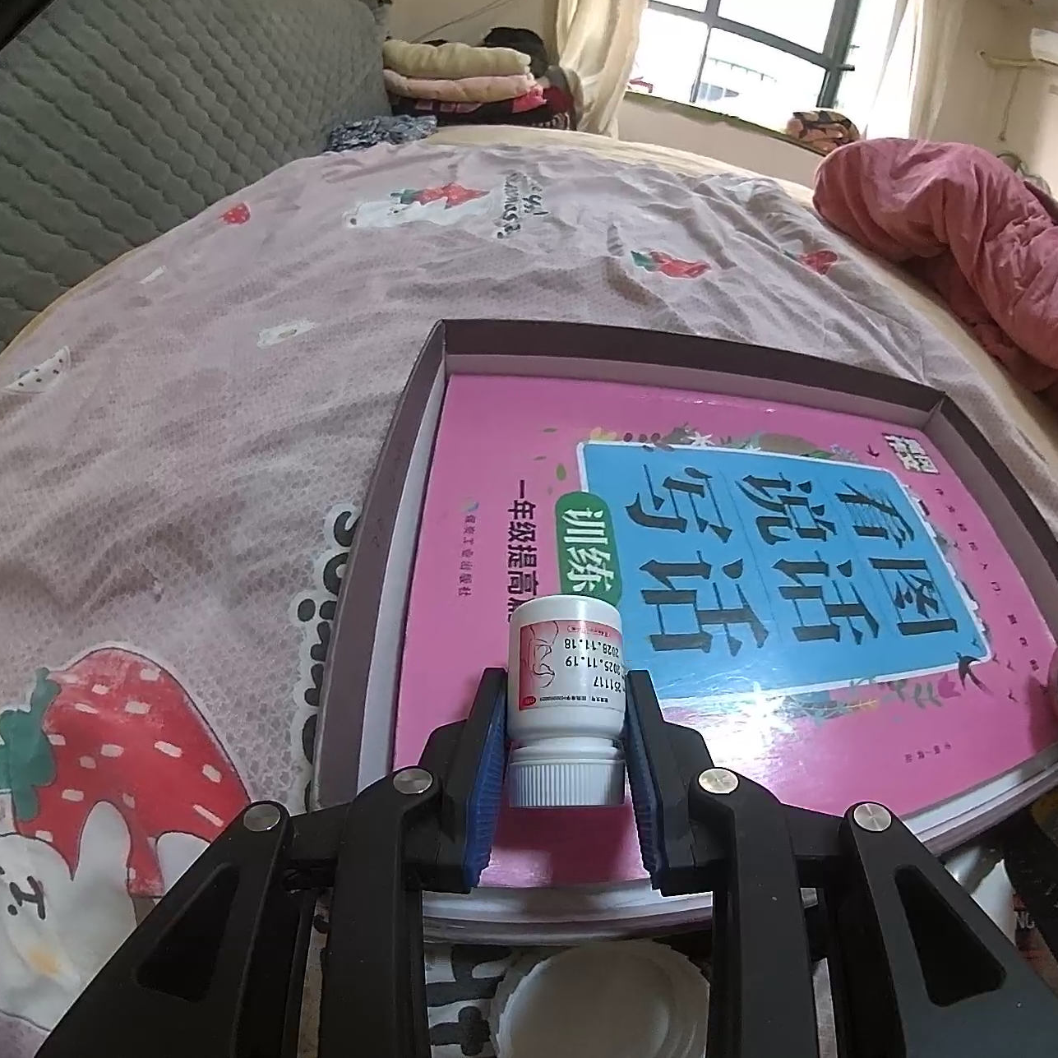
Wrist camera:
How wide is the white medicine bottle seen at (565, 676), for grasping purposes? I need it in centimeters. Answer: Probably around 2.5 centimeters.
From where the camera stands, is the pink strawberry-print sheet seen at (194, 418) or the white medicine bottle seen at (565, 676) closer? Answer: It's the white medicine bottle.
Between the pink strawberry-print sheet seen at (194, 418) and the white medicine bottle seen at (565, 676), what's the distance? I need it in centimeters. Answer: Roughly 21.0 centimeters in a straight line.
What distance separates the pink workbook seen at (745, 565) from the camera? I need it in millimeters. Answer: Close to 173 millimeters.
